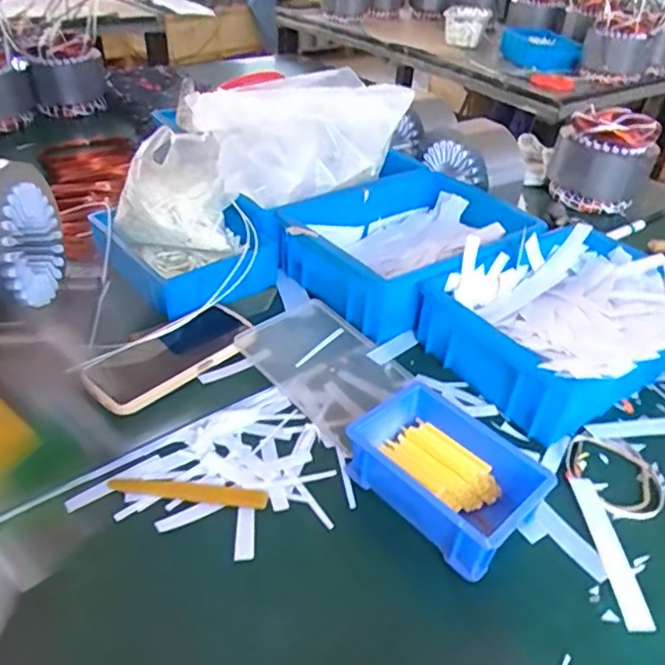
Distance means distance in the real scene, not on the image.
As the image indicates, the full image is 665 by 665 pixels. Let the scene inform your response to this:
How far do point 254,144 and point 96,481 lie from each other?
0.402 meters

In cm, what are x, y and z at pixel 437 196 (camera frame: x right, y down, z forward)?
(15.1, -19.6, 85.1)

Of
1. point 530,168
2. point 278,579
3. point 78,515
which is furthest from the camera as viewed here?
point 530,168

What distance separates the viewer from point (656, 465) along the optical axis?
21.48 inches

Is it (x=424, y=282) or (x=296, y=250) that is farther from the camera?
(x=296, y=250)

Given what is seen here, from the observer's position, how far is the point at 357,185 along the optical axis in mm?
769

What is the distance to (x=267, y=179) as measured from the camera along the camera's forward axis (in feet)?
2.329

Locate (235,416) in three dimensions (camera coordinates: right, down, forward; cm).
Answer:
(-9.1, 8.0, 55.6)

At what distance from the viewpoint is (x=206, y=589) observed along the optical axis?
42.5cm

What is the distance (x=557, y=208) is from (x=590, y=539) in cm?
60.2

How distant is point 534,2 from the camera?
1.732 meters

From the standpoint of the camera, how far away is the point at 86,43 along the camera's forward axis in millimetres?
1202

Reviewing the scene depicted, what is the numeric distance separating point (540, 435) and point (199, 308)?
0.368m

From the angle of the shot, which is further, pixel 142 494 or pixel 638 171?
pixel 638 171

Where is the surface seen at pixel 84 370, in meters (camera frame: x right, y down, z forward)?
(-0.249, 0.038, 0.591)

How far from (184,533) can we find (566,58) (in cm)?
160.2

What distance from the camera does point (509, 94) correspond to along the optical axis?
4.387ft

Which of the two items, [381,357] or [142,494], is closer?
[142,494]

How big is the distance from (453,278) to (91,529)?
41.8cm

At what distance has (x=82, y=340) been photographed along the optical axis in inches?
25.12

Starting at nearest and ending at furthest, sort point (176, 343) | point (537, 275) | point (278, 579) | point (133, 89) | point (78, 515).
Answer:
1. point (278, 579)
2. point (78, 515)
3. point (176, 343)
4. point (537, 275)
5. point (133, 89)

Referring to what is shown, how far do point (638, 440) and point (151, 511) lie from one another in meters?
0.455

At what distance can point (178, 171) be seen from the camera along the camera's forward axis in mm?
698
